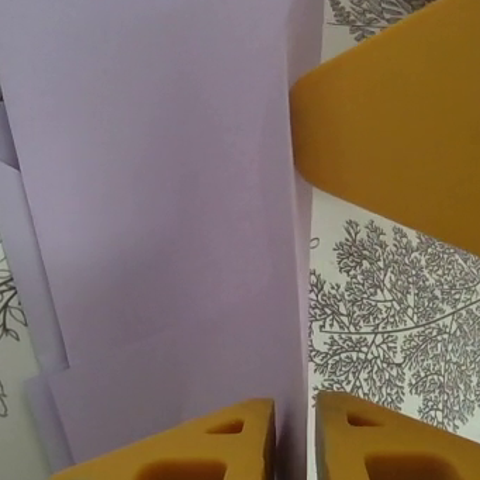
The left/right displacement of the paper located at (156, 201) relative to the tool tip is 27 mm left.
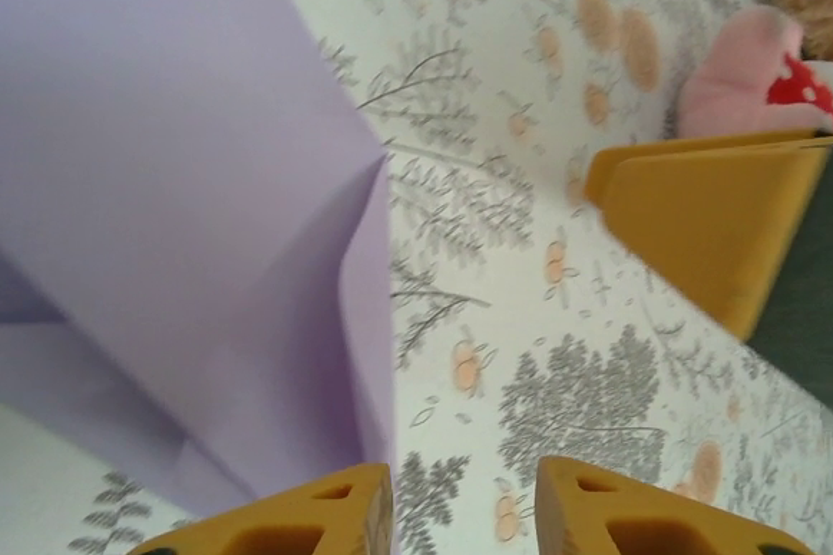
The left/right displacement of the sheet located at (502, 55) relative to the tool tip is 15 mm right.
